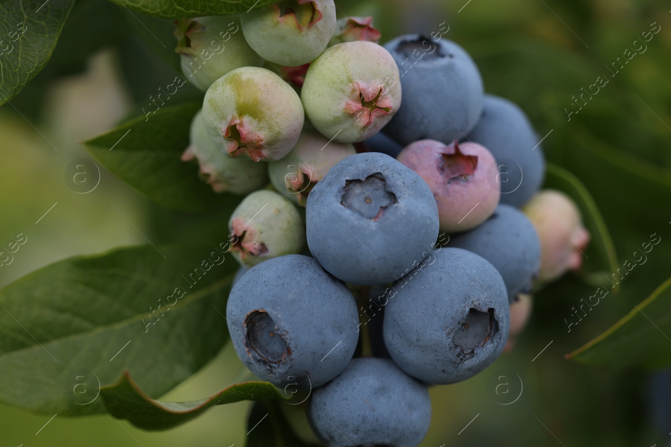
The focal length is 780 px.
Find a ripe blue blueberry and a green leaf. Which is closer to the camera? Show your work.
Ripe blue blueberry: pixel (446, 317), depth: about 8.9 cm
Green leaf: pixel (665, 316), depth: about 12.0 cm
Compare the depths: 8.9 < 12.0
Closer: ripe blue blueberry
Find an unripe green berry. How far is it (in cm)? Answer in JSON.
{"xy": [253, 114], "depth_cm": 8.7}
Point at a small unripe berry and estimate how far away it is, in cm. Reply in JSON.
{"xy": [352, 91], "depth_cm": 8.9}
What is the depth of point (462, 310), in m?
0.089
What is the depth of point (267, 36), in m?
0.088
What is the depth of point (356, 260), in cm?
8.7
